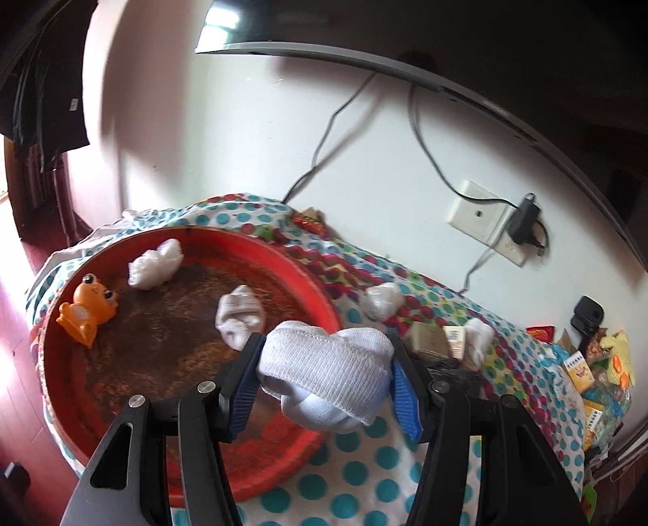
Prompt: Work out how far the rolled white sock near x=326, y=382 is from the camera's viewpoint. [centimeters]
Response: Approximately 9 centimeters

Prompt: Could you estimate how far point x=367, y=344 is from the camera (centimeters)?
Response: Approximately 11 centimeters

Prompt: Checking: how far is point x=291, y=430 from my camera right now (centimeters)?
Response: Approximately 19 centimeters

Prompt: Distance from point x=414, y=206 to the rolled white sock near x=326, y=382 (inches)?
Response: Approximately 15 inches

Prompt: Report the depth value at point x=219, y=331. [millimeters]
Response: Approximately 245 millimeters

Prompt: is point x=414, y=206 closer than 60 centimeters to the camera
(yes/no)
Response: Yes

